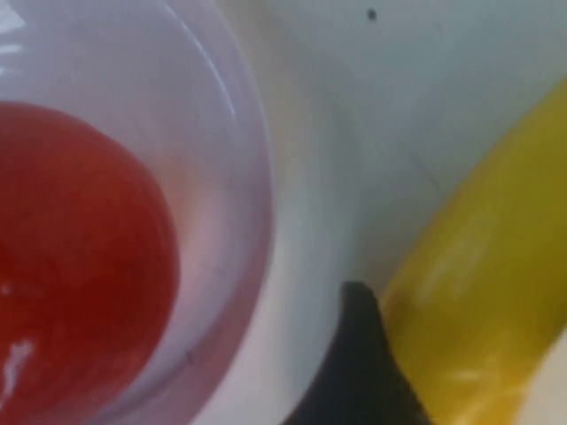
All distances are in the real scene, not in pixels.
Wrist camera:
distance from the point at (328, 289) to the point at (425, 33): 0.084 meters.
camera-to-point at (449, 301) distance: 0.127 meters.
spatial distance the point at (449, 301) to the point at (223, 118): 0.091 meters.
depth to the point at (425, 33): 0.164 meters.
camera-to-point at (328, 289) distance: 0.171 meters.
the point at (223, 118) depth estimate: 0.174 meters.
